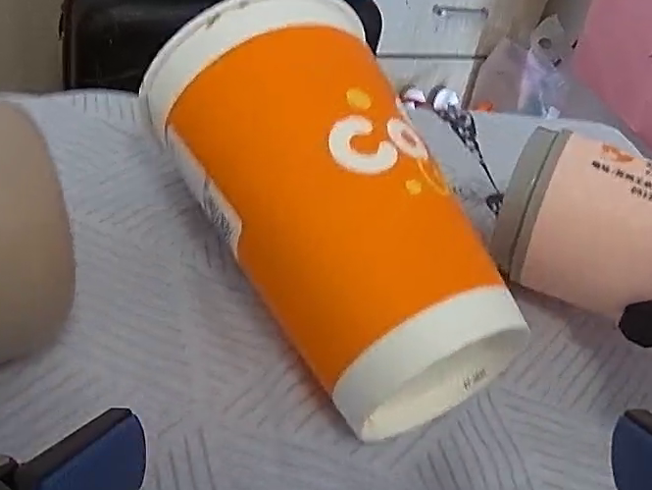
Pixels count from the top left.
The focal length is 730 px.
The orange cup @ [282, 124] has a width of 0.07 metres.
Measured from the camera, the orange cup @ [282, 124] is 0.21 metres away.
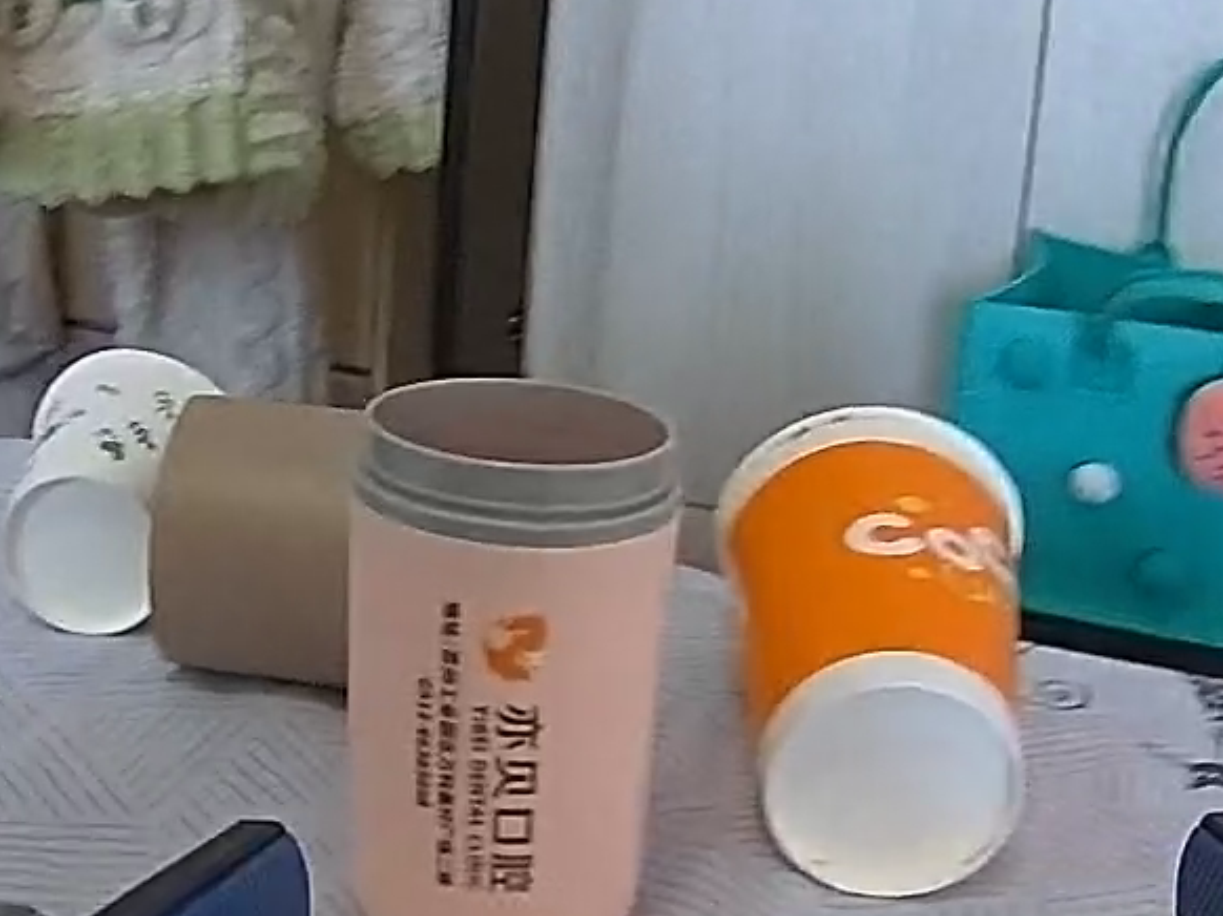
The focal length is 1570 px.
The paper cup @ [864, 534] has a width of 0.07 metres.
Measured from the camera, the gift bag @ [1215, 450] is 0.86 metres away.
